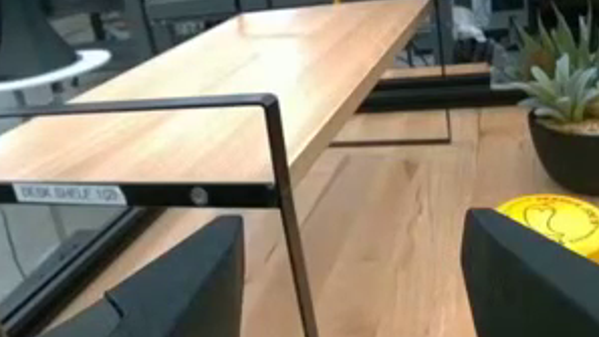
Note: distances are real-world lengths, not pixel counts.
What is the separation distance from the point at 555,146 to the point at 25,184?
1.229ft

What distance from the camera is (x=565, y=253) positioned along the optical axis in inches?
3.37

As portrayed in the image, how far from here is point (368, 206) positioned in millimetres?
545

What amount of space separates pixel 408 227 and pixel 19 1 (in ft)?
5.60

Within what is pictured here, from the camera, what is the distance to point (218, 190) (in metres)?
0.26

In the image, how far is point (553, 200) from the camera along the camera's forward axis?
27.8 cm

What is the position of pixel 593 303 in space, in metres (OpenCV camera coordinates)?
(0.032, 0.014, 0.071)

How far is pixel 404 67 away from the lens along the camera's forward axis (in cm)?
88.6

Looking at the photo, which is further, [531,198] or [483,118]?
[483,118]

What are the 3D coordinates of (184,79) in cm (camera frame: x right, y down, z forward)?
(-7.6, -5.9, 43.0)

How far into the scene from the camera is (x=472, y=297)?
0.333ft

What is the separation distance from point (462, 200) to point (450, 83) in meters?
0.28

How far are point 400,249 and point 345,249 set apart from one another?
0.132 feet

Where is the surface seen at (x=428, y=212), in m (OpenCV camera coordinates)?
(0.102, 0.034, 0.519)

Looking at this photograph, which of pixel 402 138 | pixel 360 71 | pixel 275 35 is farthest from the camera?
pixel 402 138

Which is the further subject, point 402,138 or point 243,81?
point 402,138

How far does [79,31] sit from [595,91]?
12.922 feet

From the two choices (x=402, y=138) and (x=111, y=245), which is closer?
(x=111, y=245)

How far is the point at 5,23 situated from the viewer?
1.88 metres

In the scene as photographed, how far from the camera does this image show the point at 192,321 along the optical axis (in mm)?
73

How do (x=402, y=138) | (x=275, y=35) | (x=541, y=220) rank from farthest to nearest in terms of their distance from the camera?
(x=402, y=138) > (x=275, y=35) > (x=541, y=220)

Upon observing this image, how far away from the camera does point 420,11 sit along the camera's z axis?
1.721ft

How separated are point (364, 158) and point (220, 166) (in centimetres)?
37.7
